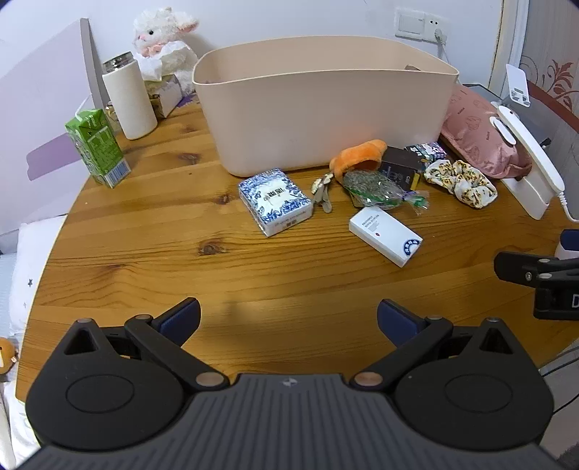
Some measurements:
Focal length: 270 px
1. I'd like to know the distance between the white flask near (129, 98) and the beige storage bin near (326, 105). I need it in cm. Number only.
33.4
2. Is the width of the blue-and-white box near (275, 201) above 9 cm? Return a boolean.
False
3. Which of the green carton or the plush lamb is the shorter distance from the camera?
green carton
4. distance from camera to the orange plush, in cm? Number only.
24.0
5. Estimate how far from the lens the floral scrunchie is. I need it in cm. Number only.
25.1
